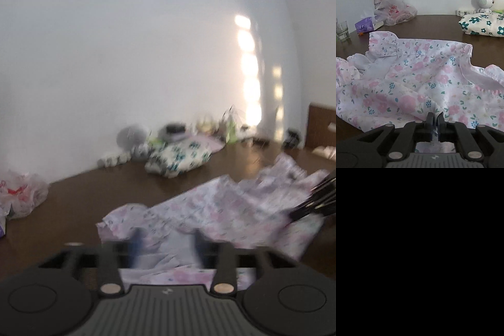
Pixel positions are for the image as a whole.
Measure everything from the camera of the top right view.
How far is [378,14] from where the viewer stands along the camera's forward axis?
65.7cm

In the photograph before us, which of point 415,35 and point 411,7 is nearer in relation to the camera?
point 415,35

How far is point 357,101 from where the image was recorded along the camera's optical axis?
0.19 m

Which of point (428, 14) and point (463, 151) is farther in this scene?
point (428, 14)

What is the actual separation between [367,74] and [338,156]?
0.792ft

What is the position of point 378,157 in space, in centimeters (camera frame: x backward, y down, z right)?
(-5.4, 3.4, -2.0)

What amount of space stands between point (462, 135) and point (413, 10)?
0.76 m

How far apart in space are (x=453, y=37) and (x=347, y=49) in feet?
1.45

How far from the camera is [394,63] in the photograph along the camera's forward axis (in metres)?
0.27

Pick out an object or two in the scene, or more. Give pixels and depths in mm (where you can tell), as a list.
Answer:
- dark wood table (439, 27): 484 mm
- floral dress (418, 87)

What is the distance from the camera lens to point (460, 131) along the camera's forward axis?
0.08 metres

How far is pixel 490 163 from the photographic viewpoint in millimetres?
44

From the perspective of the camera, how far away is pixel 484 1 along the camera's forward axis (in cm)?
45.3

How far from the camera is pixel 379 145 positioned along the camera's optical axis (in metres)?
0.06

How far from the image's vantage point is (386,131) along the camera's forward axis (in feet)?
0.26

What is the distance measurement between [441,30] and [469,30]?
0.407 ft

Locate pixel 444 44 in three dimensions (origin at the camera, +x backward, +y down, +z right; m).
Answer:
(-0.234, -0.072, 0.043)

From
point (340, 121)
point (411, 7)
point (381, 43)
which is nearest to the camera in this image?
point (340, 121)
